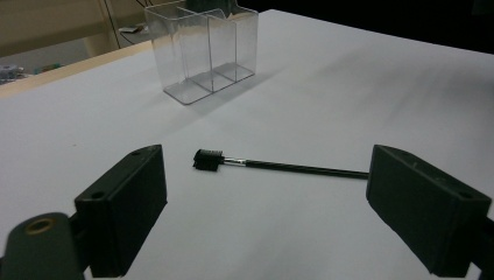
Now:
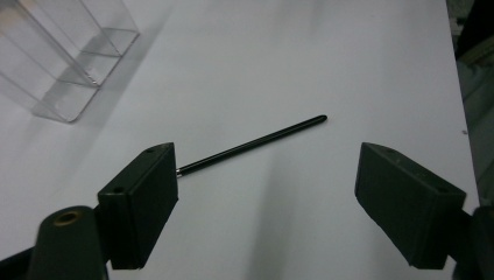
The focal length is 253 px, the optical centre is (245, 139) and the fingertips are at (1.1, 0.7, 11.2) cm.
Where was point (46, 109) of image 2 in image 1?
[173, 90]
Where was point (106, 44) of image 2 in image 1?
[231, 71]
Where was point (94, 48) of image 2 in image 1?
[221, 70]
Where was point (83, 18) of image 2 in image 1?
[231, 48]
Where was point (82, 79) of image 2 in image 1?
[205, 83]
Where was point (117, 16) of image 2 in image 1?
[246, 58]
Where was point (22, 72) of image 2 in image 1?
[170, 66]
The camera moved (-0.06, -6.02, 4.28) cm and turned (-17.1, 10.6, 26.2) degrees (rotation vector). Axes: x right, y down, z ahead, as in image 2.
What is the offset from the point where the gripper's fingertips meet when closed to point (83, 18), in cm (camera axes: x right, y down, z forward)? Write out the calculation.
In image 1: (231, 48)
Lens distortion: small
With the camera's turn undone = (231, 48) rotated by (17.1, -10.6, -26.2) degrees = (110, -23)
Shift in y = -23 - 18 = -41 px
Pixels from centre = -23 - 139 = -162 px
Depth = (focal length * move down - pixels from centre * move ahead) / shift = (253 * (-6.02) - (-162) * 4.28) / (-41) = (-1523.06 - (-693.36)) / (-41) = -829.7 / (-41) = 20.2 cm
Right of the camera ~ -13.1 cm
Down from the camera ~ -9.8 cm
From the fingertips = (right, down, depth) - fingertips = (-13.1, -9.8, 20.2) - (1.1, 0.7, 11.2) = (-14.2, -10.5, 9.0) cm
Would the fingertips close on that exact spot? no
